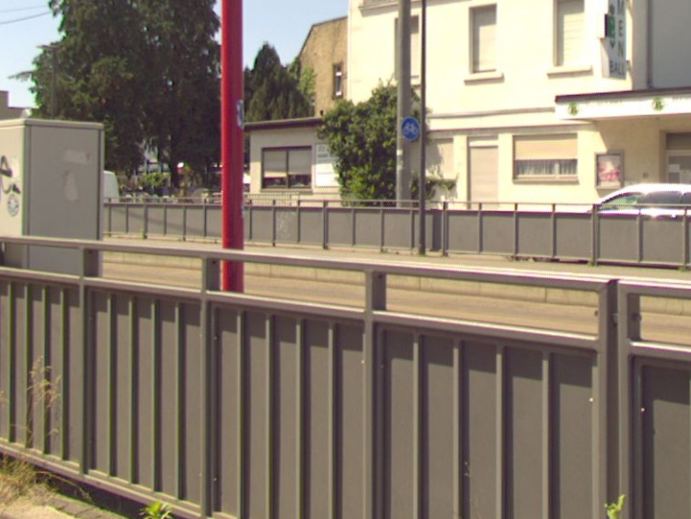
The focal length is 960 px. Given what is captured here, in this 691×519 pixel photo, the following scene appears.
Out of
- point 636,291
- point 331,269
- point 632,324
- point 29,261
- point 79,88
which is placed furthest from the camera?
point 79,88

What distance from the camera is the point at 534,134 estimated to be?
27.6 meters

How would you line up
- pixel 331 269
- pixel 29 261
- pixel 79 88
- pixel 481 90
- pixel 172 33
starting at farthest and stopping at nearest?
pixel 172 33 > pixel 79 88 > pixel 481 90 > pixel 331 269 > pixel 29 261

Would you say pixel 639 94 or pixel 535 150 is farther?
pixel 535 150

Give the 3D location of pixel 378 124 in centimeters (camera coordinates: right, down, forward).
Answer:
(108, -428, 3090)

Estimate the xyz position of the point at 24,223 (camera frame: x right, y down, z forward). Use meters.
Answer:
(-1.29, -0.15, 3.91)

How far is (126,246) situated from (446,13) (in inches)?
1079

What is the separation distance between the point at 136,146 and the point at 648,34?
32.6m

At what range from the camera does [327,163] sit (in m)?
33.2

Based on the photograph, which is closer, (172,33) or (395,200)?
(395,200)

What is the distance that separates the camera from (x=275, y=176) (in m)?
35.2

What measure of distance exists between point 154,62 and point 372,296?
39443 millimetres

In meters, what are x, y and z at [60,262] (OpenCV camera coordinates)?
(-1.17, 0.01, 4.01)

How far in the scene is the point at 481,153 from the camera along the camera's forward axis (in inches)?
1139

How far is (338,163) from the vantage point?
32659 millimetres

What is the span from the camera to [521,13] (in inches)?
1084

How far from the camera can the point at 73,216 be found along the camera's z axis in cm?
405

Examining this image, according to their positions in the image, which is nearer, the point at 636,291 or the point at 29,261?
the point at 29,261

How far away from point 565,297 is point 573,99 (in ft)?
44.2

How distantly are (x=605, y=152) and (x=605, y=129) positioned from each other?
22.7 inches

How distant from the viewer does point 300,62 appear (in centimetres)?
6526

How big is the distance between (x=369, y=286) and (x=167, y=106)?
37.8 meters

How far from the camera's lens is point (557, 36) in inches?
1062
